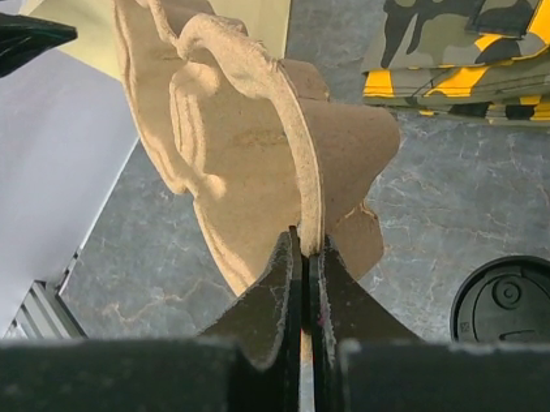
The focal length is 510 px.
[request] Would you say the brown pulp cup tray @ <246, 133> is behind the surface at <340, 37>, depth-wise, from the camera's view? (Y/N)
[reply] N
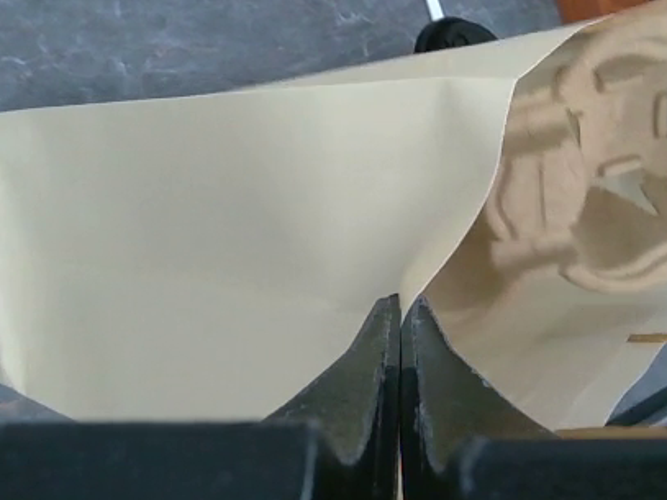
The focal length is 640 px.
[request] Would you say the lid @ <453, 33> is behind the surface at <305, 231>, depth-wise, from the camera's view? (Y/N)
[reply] Y
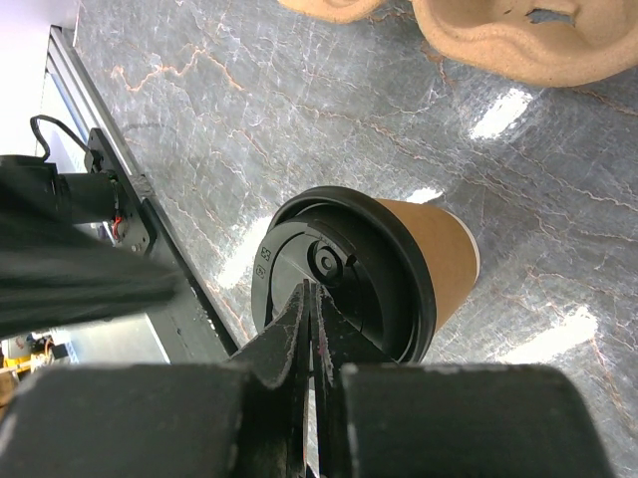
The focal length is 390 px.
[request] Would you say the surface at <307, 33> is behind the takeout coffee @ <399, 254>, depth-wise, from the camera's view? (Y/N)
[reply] Y
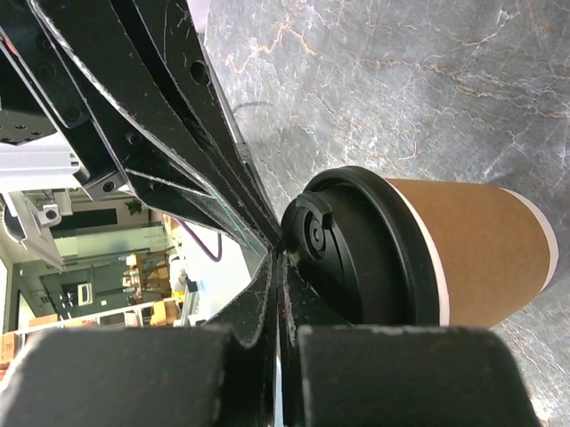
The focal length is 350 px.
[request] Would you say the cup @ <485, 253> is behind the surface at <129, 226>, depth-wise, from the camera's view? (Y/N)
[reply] N
